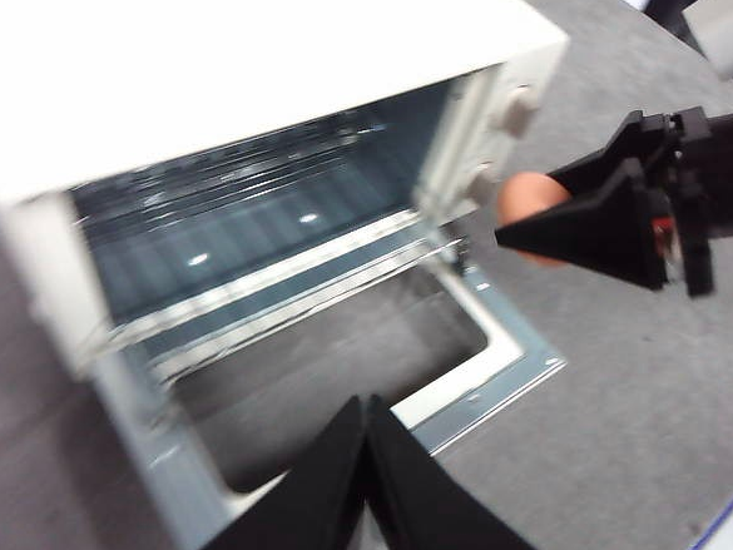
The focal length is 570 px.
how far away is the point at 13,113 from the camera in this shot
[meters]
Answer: 0.249 meters
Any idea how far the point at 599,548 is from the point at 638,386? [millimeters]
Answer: 148 millimeters
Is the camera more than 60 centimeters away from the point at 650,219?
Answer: No
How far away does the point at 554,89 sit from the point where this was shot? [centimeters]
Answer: 73.3 centimeters
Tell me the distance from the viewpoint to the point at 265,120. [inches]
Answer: 11.0 inches
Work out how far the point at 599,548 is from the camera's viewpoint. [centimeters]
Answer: 39.9 centimeters
